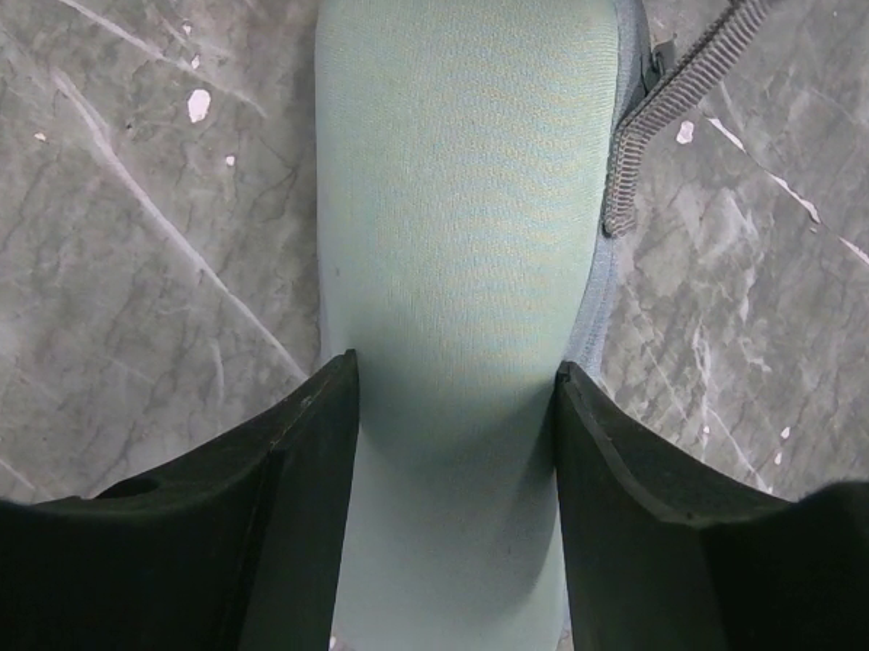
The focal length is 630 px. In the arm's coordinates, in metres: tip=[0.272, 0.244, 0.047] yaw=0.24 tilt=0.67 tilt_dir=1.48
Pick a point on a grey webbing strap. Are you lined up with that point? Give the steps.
Grey webbing strap: at (738, 26)
Where the gripper would land, going straight down: (455, 378)
Offset right in the image ≈ 0.054 m
Offset up in the image ≈ 0.076 m
Image right, in the arm's axes = (cos(yaw), sin(yaw)) = (cos(0.24), sin(0.24)) = (0.971, 0.238)
Image up, in the arm's axes = (-sin(yaw), cos(yaw)) = (-0.238, 0.971)
Move = offset right * image right + offset up * image up = 0.054 * (0.971, 0.238) + 0.076 * (-0.238, 0.971) = (0.034, 0.087) m
New position = tip + move = (0.272, 0.244) + (0.034, 0.087) = (0.306, 0.331) m
Distance to move = sqrt(0.034^2 + 0.087^2) = 0.093 m
Lined up (within 0.02 m)? 0.093 >= 0.02, so no
